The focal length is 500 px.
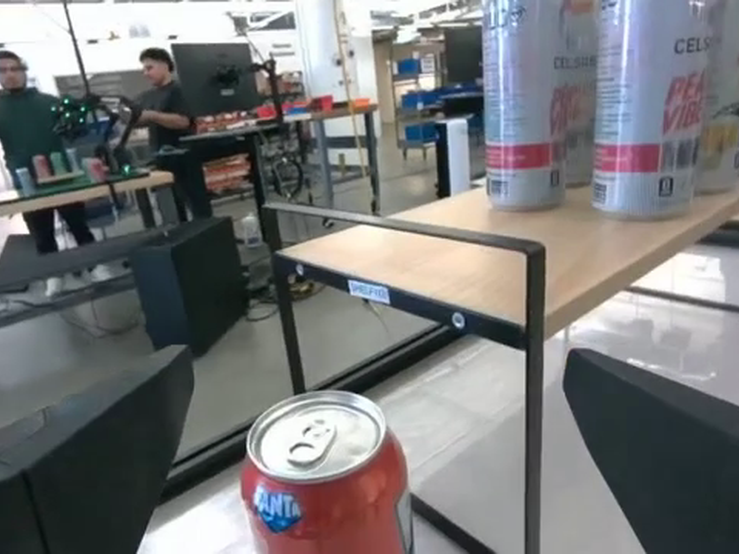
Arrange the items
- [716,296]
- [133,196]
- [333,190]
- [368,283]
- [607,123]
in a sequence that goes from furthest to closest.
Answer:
[333,190], [133,196], [716,296], [607,123], [368,283]

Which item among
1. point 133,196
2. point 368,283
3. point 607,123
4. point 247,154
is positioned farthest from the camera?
point 247,154

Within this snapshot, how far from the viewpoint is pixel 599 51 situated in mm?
315

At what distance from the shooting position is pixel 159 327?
2.351m

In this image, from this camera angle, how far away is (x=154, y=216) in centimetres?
285.2

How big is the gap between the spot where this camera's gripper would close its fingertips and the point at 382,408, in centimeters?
32.5

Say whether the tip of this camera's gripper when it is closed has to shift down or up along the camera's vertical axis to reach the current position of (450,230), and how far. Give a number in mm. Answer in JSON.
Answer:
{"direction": "up", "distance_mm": 41}

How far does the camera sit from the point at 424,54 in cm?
511.7

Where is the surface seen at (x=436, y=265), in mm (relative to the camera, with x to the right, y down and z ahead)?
(37, -6, 283)

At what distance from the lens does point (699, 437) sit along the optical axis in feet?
0.253

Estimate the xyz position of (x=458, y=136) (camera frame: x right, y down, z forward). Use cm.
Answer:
(45.2, -72.7, 262.1)

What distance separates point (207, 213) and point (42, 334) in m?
1.202

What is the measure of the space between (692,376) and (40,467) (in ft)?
1.610

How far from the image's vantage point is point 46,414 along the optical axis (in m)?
0.068

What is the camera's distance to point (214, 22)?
4259 millimetres

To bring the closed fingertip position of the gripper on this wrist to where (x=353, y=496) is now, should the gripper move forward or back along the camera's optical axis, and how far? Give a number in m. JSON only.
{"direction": "forward", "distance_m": 0.059}

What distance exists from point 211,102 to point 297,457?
3.081 meters

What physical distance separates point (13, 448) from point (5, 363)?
3.095m

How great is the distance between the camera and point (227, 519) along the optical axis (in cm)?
32.5

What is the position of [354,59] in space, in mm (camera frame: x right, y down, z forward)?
(-158, -2229, 5117)

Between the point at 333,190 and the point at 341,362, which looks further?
the point at 333,190

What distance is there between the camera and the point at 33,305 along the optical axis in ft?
8.497

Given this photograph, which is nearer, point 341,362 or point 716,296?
point 716,296

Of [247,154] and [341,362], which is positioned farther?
[247,154]

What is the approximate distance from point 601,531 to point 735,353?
0.256 m

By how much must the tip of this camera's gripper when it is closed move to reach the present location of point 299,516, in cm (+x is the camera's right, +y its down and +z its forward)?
(-2.6, 6.1, 5.7)

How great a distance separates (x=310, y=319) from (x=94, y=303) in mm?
1515
